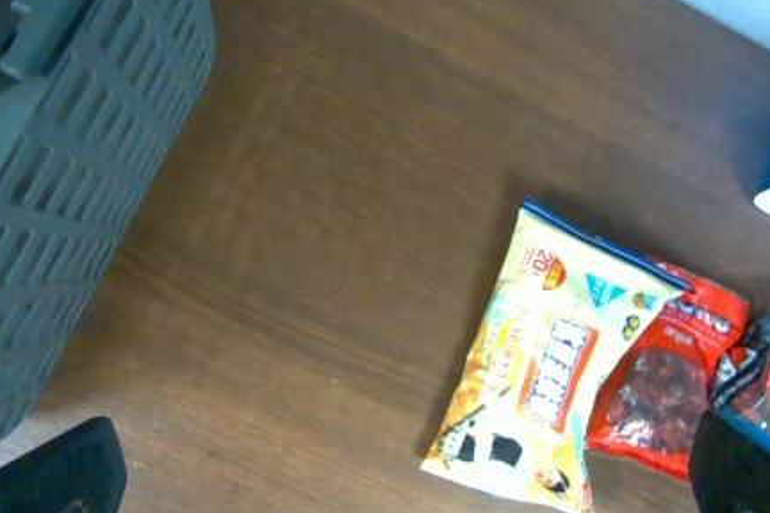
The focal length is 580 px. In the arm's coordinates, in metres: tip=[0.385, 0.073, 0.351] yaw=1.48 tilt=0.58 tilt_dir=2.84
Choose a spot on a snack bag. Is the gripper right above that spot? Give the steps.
Snack bag: at (581, 294)
Where the gripper would land: (345, 336)
Gap right in the picture ≈ 0.174 m
Gap up in the picture ≈ 0.034 m
Picture right, in the arm's axes = (cos(yaw), sin(yaw)) = (cos(1.48), sin(1.48)) = (0.091, 0.996)
Picture up, in the arm's axes = (-sin(yaw), cos(yaw)) = (-0.996, 0.091)
Move = gap right · picture right + gap up · picture up = 0.174 · (0.091, 0.996) + 0.034 · (-0.996, 0.091) = (-0.018, 0.176) m
Goal = tip + move = (0.385, 0.073) + (-0.018, 0.176) = (0.367, 0.249) m
Length of the move = √((-0.018)² + 0.176²) = 0.177 m
Lined up (within 0.02 m)? 0.177 ≥ 0.02, so no
